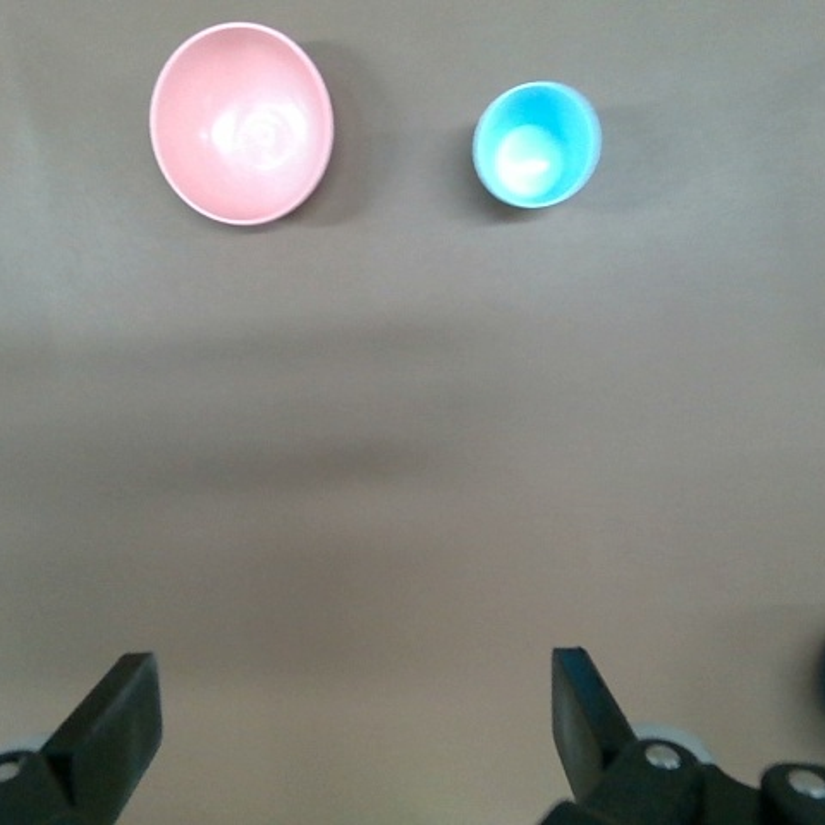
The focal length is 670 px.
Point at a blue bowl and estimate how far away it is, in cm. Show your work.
Location: (538, 136)
Edge pixels: (473, 145), (600, 145)
Apparent span = 600 - 473 = 127 px
Physical span ≈ 8.5 cm
Distance from the camera = focal length × physical span / apparent span = 670 × 8.5 / 127 = 44.8 cm
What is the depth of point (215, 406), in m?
0.583
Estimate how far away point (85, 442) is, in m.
0.610
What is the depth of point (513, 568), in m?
0.580
